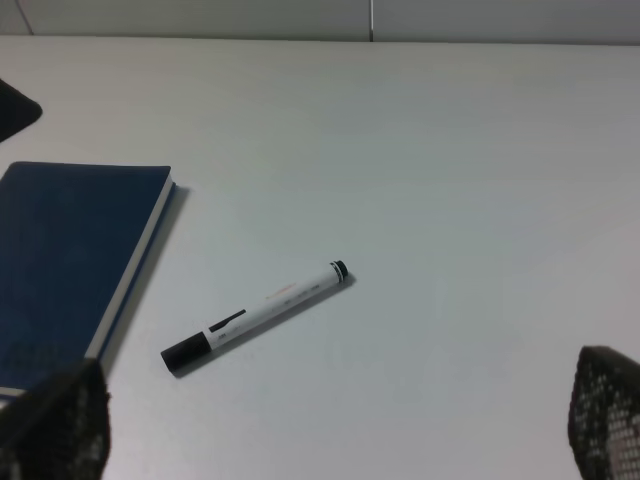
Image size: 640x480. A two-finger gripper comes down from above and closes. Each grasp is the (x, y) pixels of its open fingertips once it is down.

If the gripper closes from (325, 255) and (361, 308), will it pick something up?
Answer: No

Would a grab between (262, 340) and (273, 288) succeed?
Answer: Yes

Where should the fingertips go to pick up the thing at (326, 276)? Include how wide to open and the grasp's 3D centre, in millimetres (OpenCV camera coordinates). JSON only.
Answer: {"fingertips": [[249, 299], [271, 333]], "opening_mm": 36, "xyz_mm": [-41, 52, 431]}

